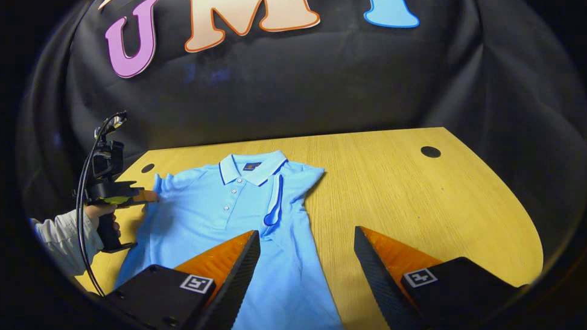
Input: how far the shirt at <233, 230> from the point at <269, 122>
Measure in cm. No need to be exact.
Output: Around 35 cm, point to point.
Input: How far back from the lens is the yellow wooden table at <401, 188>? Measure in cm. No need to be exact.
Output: It's roughly 33 cm from the lens.
